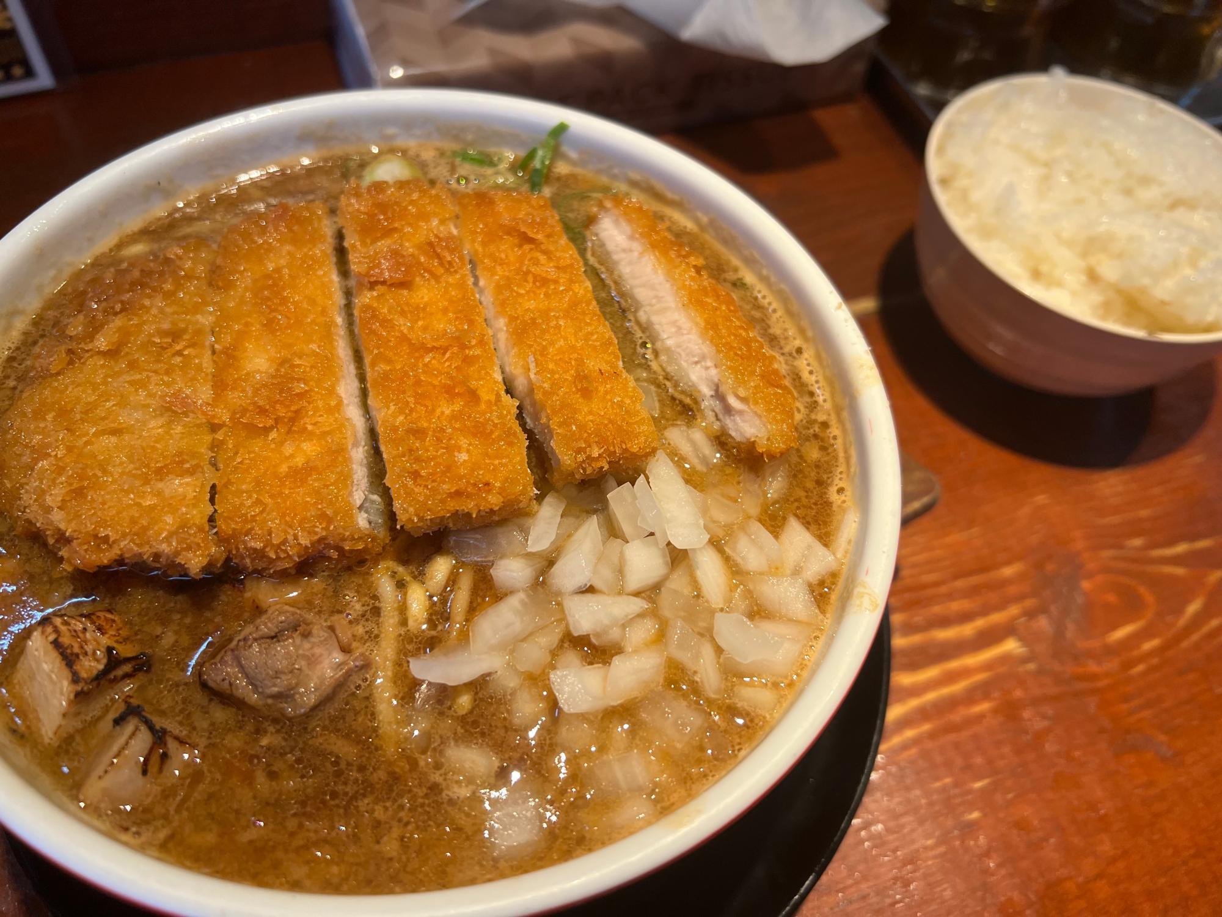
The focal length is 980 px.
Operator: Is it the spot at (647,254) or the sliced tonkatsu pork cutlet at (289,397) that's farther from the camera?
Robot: It would be the spot at (647,254).
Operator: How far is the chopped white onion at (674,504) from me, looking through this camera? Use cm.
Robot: 24.0 cm.
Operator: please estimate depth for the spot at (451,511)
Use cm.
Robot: Roughly 22.6 cm.
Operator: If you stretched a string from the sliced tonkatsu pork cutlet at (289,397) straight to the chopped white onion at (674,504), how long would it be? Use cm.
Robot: Roughly 9.6 cm.
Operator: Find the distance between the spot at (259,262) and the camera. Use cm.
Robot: Estimated at 25.6 cm.
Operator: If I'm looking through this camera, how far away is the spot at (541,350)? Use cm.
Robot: It's about 25.0 cm away.
